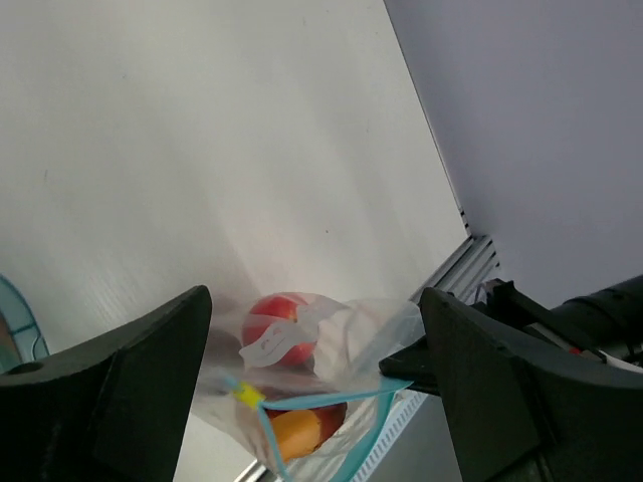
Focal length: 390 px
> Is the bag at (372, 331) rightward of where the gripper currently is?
Yep
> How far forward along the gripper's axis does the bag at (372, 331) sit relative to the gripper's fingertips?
I'd say 6.6 cm.
